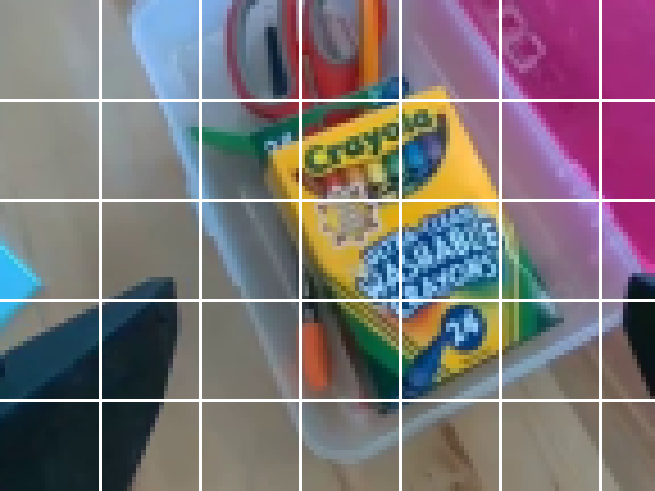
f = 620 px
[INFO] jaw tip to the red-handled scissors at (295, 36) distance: 19.6 centimeters.
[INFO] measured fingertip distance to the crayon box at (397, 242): 9.9 centimeters.
